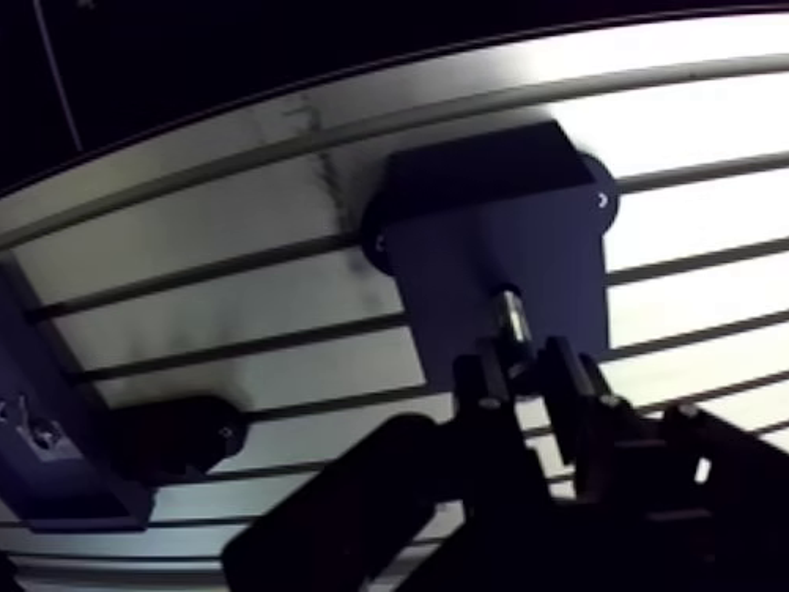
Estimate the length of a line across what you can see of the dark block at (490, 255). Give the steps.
Actual span: about 7.6 cm
Endpoints: (389, 276), (605, 232)
Span in the image = sqrt((605 - 389)^2 + (276 - 232)^2) = 220 px
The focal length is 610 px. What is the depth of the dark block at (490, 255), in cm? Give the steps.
Depth = focal length * actual span / span in the image = 610 * 7.6 / 220 = 21.1 cm
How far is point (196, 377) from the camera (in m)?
0.333
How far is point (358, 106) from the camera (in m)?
0.245
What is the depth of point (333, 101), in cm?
24.4
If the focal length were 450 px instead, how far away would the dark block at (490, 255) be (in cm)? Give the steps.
Depth = focal length * actual span / span in the image = 450 * 7.6 / 220 = 15.5 cm
